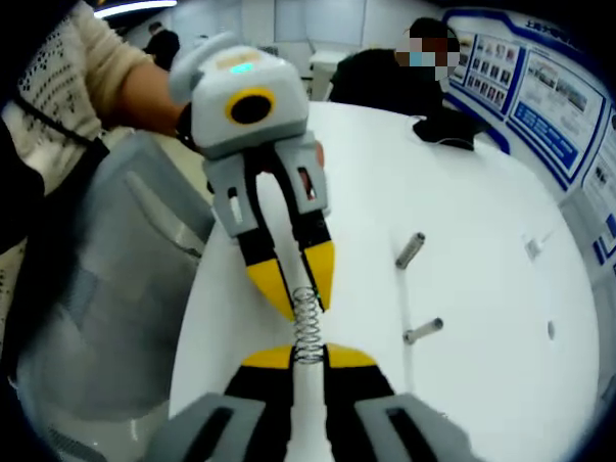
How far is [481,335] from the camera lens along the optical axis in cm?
18.0

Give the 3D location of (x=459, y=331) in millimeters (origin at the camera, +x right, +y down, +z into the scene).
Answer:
(179, 116, 187)

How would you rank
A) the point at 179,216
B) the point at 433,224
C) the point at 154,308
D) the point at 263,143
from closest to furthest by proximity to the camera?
the point at 263,143 < the point at 154,308 < the point at 179,216 < the point at 433,224

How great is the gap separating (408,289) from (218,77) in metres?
0.259

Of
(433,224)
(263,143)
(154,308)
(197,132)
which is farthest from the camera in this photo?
(433,224)

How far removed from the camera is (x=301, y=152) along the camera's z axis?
0.147m

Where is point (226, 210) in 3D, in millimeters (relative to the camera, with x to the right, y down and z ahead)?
(-54, -14, 135)

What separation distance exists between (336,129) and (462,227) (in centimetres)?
34.1

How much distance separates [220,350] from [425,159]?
0.499 m

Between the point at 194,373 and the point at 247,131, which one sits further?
the point at 194,373

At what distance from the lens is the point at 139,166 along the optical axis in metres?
0.181

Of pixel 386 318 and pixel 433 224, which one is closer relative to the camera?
pixel 386 318

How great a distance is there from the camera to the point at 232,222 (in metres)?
0.135

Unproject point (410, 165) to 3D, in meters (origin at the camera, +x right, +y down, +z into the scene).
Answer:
(0.204, -0.135, 0.384)

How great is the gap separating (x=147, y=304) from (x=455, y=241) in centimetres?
42.4

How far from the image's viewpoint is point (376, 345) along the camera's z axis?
0.603 ft

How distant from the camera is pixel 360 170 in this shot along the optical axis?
1.169 ft

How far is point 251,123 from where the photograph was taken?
11.0 cm

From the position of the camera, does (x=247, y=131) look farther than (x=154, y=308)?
No

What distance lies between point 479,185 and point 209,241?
0.550 meters

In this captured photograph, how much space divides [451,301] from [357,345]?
0.135 metres

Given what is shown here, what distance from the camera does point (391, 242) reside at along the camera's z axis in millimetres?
263

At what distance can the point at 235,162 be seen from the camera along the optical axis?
13.9 centimetres
